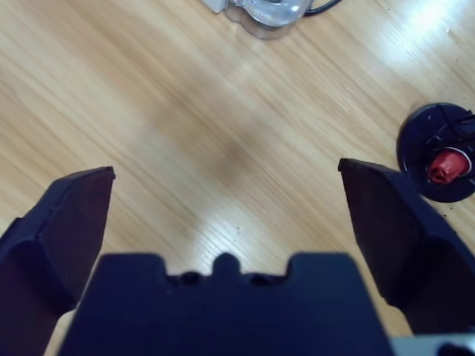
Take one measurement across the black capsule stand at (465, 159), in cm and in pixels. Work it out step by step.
True size ≈ 9.7 cm
Edge pixels: (463, 108), (467, 196)
Apparent size = sqrt((467 - 463)^2 + (196 - 108)^2) = 88 px
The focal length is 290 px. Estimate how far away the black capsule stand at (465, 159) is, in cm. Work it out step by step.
Distance from the camera = focal length * true size / apparent size = 290 * 9.7 / 88 = 32.0 cm
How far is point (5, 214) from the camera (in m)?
0.271
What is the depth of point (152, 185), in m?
0.288
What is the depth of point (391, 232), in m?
0.089
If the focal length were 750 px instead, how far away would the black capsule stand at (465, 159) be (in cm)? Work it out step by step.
Distance from the camera = focal length * true size / apparent size = 750 * 9.7 / 88 = 82.7 cm
